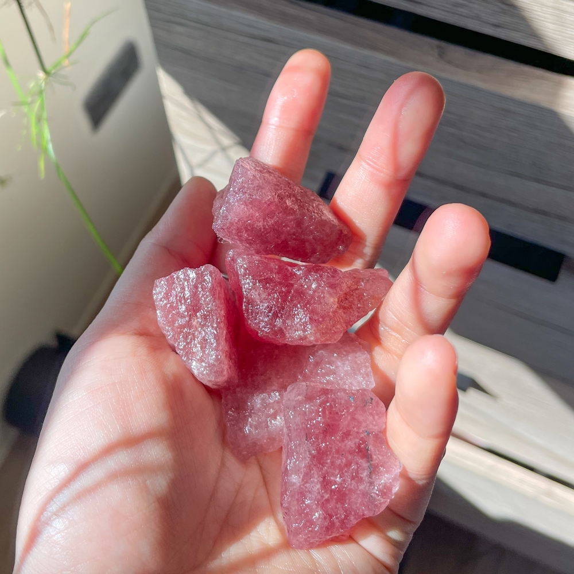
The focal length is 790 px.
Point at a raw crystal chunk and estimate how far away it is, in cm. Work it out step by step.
Pixel: (302, 297)
Edge pixels: (233, 289), (380, 302)
Apparent size = √((380 - 233)² + (302 - 289)²) = 148 px
Actual size ≈ 3.8 cm
Depth = focal length · actual size / apparent size = 790 · 3.8 / 148 = 20.3 cm
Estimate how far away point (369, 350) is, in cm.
21.0
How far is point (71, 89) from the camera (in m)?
0.282
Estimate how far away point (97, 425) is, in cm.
18.3
